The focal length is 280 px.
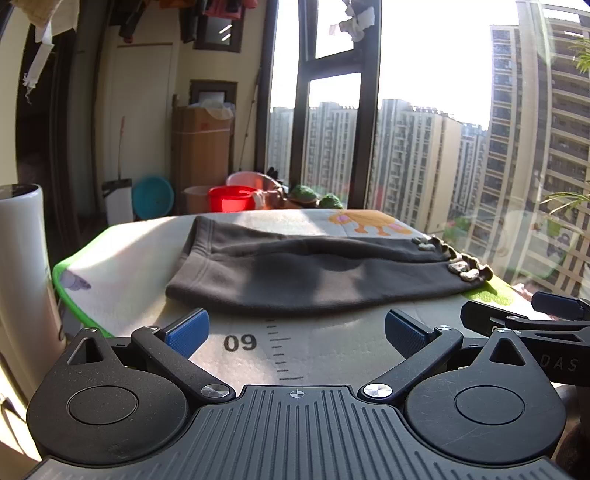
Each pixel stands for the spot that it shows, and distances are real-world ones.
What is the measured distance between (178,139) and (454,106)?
6.287ft

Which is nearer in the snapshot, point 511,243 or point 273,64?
point 511,243

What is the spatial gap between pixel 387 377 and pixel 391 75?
1.580m

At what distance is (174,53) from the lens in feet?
5.840

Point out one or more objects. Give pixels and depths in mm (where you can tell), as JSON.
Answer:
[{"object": "printed mat", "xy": [140, 251], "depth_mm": 402}, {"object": "white cylinder", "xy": [22, 266]}, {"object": "red basin", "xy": [232, 197]}, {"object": "cardboard box", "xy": [201, 155], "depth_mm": 1996}, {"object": "tall window", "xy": [423, 110]}]

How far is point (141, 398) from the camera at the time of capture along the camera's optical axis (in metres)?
0.051

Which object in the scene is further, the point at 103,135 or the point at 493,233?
the point at 103,135

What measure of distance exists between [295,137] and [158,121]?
1180 mm

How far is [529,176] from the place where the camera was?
783mm

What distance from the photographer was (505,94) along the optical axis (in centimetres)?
76.7

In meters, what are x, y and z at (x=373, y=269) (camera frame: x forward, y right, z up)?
(0.384, 0.109, -0.038)

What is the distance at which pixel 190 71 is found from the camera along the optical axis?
76.73 inches

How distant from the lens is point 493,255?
97.3 cm

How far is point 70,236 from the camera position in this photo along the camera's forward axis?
118.9cm

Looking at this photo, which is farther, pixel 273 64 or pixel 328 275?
pixel 273 64

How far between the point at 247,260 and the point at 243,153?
2324 mm

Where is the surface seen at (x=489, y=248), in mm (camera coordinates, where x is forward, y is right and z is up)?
(989, 836, -21)

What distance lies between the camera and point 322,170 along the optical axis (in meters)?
1.845
